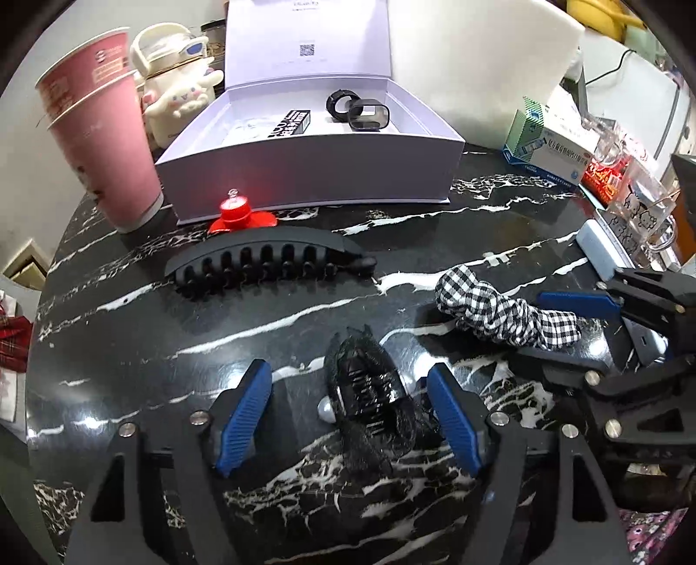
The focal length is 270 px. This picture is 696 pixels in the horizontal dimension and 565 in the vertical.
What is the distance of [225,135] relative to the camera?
26.5 cm

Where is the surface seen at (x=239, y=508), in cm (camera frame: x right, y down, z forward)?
(-4.9, 9.7, 8.4)

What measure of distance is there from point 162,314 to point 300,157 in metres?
0.133

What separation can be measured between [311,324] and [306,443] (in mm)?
61

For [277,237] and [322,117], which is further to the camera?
[322,117]

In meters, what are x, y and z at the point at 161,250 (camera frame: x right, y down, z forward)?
(-0.142, -0.034, 0.166)

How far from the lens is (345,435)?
105 millimetres

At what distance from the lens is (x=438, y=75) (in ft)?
0.752

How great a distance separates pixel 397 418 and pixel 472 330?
0.220ft

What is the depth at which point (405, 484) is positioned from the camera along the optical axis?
3.74 inches

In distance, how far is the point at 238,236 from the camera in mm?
148

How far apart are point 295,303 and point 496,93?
1.095 feet

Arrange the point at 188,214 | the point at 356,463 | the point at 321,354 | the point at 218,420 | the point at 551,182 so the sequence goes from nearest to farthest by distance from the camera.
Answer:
1. the point at 218,420
2. the point at 356,463
3. the point at 321,354
4. the point at 188,214
5. the point at 551,182

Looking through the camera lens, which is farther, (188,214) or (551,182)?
(551,182)

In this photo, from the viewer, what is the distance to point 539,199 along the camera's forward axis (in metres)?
0.226

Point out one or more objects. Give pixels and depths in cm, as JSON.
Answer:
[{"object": "medicine box", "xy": [548, 152], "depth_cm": 22.8}, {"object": "cartoon-dog bottle", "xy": [179, 100], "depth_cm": 19.5}, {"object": "open lilac box", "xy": [305, 161], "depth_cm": 15.9}, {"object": "red stopper", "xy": [237, 213], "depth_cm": 14.9}, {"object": "scrunchie", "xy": [500, 309], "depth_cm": 11.2}, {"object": "black marble table", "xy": [131, 348], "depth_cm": 12.3}]

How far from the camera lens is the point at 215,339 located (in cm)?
13.1

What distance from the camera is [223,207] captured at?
14.6cm
